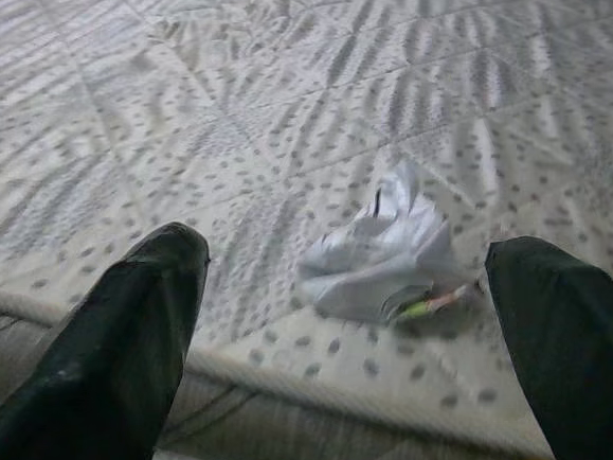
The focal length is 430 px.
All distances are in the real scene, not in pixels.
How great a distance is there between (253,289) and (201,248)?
151 millimetres

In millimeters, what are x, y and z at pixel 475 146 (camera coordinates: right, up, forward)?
(134, 66, 340)

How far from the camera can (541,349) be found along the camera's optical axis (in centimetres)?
8.0

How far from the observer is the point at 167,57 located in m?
0.47

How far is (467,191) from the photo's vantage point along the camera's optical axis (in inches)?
11.92

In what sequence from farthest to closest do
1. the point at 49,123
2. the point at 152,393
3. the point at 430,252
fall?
the point at 49,123, the point at 430,252, the point at 152,393

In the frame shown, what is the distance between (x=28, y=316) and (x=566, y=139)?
0.40 m

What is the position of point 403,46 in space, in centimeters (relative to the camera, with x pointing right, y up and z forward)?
(10.8, 20.3, 47.5)

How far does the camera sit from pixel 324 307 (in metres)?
0.23

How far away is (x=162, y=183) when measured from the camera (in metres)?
0.32

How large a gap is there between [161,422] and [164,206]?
0.788 ft

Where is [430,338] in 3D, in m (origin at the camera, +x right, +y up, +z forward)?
(0.064, -0.056, 0.220)

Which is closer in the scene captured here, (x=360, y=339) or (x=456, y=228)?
(x=360, y=339)

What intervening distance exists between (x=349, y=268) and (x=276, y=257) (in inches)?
2.51

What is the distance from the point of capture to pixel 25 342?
0.789 ft

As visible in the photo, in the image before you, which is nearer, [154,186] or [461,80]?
[154,186]

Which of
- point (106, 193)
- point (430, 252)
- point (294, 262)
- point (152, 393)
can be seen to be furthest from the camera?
point (106, 193)

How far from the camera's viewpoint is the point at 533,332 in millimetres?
83

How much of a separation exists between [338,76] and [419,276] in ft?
0.93

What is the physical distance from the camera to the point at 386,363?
213mm

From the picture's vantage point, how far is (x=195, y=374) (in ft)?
0.71

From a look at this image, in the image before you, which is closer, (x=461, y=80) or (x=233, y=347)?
(x=233, y=347)

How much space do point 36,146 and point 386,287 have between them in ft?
1.03
